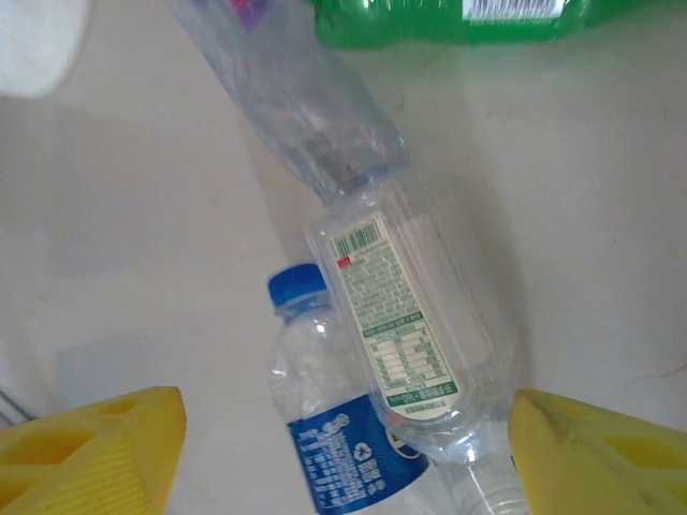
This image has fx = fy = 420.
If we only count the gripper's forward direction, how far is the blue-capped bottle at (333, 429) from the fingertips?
59 millimeters along the approach axis.

